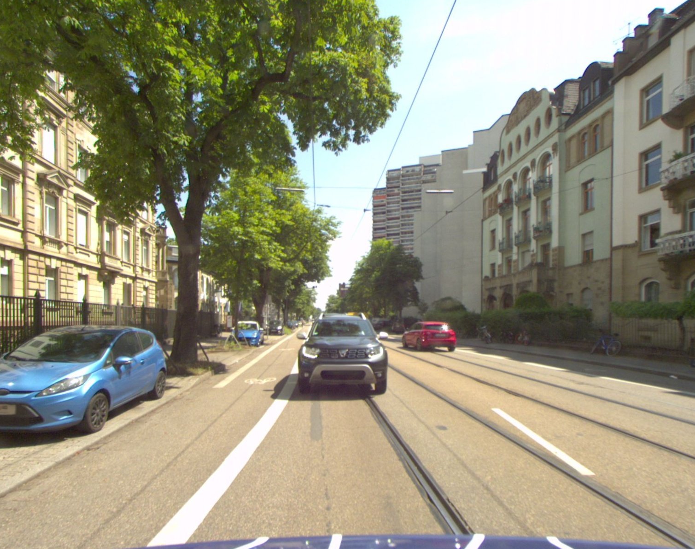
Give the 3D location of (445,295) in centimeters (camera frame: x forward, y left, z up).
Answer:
(5998, -1380, -330)

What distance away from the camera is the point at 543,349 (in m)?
22.0

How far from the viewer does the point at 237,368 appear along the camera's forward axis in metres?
14.3

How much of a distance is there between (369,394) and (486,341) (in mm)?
18766

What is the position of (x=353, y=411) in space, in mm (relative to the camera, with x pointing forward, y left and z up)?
(7480, -118, -2531)

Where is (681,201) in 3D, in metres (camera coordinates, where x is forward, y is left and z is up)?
(21.17, -16.08, 3.34)

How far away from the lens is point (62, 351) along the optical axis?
22.0ft

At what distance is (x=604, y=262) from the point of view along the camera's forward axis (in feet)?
87.9

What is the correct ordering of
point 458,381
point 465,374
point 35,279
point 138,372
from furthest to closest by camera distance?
point 35,279
point 465,374
point 458,381
point 138,372

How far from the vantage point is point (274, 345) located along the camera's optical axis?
26.5 meters

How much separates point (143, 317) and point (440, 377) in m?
14.5

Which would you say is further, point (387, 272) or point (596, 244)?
point (387, 272)

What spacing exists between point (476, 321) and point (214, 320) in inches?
823

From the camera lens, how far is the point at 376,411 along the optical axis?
24.5 ft

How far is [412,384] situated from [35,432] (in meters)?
7.88

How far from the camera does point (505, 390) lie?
974 cm

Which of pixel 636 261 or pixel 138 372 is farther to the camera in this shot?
pixel 636 261

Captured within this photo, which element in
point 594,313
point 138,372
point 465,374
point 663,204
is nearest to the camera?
point 138,372

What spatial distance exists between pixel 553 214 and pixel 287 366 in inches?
1010

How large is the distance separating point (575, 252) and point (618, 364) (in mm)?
16499

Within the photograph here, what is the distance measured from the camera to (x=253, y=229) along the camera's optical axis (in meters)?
20.9

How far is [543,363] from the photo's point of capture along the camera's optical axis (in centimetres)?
1651

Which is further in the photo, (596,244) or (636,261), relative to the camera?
(596,244)
